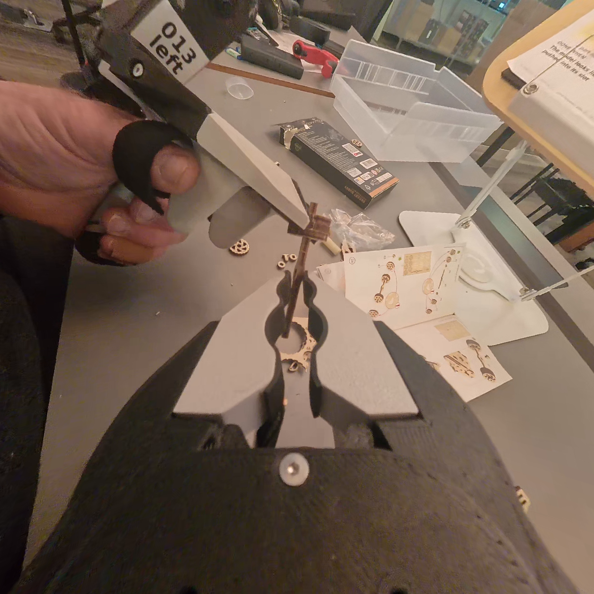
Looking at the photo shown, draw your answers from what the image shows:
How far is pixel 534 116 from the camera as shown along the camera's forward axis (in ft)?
0.791

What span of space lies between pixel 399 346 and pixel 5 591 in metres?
0.220

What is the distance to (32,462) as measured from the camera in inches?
5.65

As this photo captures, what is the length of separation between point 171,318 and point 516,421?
1.155 ft

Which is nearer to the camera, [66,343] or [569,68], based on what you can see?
[66,343]

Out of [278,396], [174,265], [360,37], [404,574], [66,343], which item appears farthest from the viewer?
[360,37]

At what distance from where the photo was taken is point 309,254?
295 millimetres

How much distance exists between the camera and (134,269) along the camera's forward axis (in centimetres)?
22.3

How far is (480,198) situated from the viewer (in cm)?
35.3

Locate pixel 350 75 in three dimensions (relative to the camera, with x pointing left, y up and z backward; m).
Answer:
(-0.108, 0.447, -0.503)

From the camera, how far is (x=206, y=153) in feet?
0.405

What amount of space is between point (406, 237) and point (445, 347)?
0.177m

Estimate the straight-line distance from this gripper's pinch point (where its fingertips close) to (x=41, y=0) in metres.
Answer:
3.124

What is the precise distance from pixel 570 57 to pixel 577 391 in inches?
14.31

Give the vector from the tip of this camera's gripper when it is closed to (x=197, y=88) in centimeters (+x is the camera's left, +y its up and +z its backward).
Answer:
(16.4, 32.9, -25.8)

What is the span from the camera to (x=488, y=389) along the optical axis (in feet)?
0.783

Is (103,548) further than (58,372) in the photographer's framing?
No

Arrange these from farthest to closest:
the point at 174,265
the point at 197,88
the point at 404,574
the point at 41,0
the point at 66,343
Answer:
the point at 41,0 → the point at 197,88 → the point at 174,265 → the point at 66,343 → the point at 404,574

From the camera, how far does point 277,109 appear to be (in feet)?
1.493

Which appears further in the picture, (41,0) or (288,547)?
(41,0)

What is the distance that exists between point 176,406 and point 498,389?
1.088ft

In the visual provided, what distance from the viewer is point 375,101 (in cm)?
57.2

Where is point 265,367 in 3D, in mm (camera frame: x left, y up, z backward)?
(10, -21, -76)

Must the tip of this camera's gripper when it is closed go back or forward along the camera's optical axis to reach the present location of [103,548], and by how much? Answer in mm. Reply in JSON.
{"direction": "back", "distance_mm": 113}

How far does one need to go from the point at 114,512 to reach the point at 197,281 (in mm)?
208

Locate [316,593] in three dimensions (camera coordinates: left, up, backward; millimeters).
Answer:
(-3, -43, -36)

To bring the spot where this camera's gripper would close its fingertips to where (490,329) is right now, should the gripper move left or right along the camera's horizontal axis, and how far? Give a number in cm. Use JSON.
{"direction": "right", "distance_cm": 24.1}
